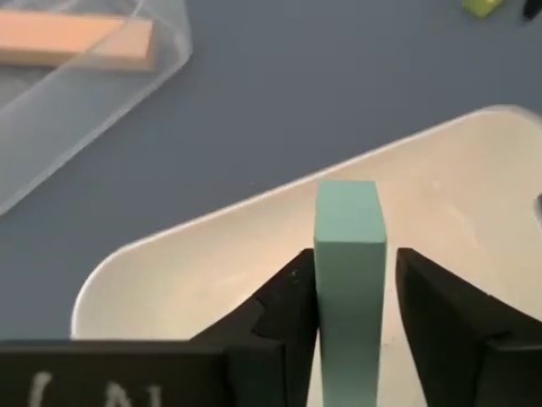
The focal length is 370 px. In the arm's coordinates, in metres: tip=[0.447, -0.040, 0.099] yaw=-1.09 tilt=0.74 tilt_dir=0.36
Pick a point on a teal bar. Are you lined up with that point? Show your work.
Teal bar: at (347, 271)
Going straight down, the gripper lands at: (356, 271)
Offset right in the picture: about -0.008 m
Offset up in the picture: about -0.007 m
Picture right, in the arm's axes = (cos(yaw), sin(yaw)) = (cos(-1.09), sin(-1.09)) = (0.462, -0.887)
Picture up, in the arm's axes = (-sin(yaw), cos(yaw)) = (0.887, 0.462)
Move = offset right * picture right + offset up * picture up = -0.008 * (0.462, -0.887) + (-0.007) * (0.887, 0.462) = (-0.010, 0.004) m
Target = tip + move = (0.447, -0.040) + (-0.010, 0.004) = (0.437, -0.036) m
Distance to move = sqrt((-0.010)^2 + 0.004^2) = 0.011 m
Lined up (within 0.02 m)? 0.011 < 0.02, so yes
